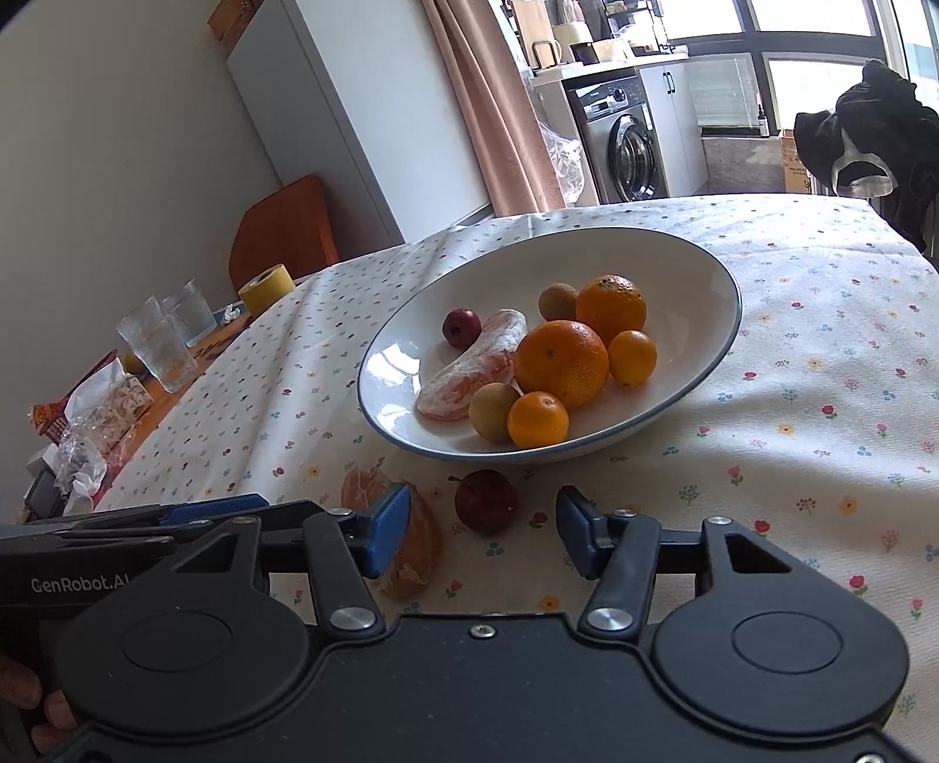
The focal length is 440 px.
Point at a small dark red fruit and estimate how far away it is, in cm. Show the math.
Pixel: (486, 500)
Opposite edges: (464, 476), (508, 528)
Apparent span = √((508 - 464)² + (528 - 476)²) = 68 px
Actual span ≈ 2.8 cm
Distance = focal length · actual span / apparent span = 440 · 2.8 / 68 = 18.1 cm
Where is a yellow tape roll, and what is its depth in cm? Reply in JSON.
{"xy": [267, 287], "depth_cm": 55.5}
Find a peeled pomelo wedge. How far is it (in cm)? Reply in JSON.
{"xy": [470, 375], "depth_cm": 22.2}
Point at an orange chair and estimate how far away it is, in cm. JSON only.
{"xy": [282, 229], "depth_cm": 112.7}
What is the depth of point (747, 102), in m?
1.845
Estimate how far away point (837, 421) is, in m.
0.148
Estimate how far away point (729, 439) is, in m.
0.165
